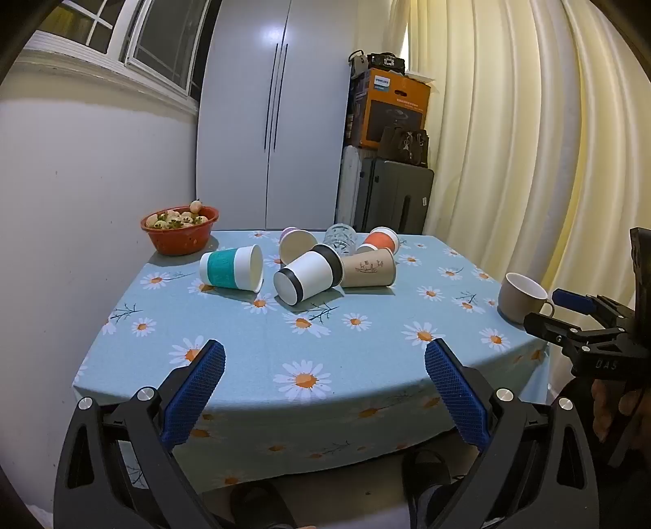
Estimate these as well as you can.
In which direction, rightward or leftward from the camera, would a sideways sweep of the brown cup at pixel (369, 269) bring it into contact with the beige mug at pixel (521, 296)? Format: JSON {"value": "rightward"}
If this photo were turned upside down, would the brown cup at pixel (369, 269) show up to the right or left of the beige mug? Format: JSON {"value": "right"}
